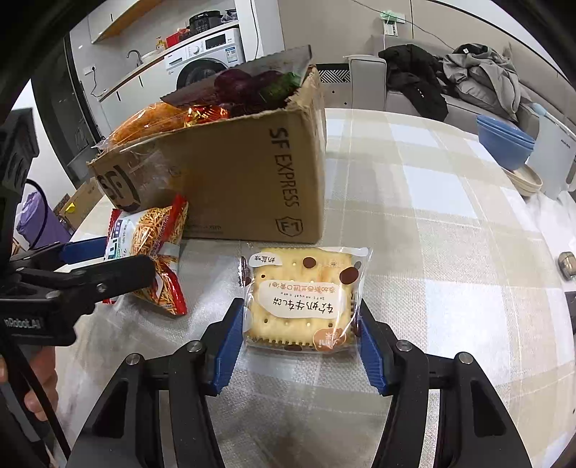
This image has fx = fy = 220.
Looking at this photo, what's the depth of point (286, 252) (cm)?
Roughly 12.3 cm.
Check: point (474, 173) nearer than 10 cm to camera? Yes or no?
No
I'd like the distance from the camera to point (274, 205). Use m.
Around 0.145 m.
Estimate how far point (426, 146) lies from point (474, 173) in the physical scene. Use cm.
Estimated: 8.6 cm.
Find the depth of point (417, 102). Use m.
About 0.898 m.
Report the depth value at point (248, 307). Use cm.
Depth: 11.2 cm.
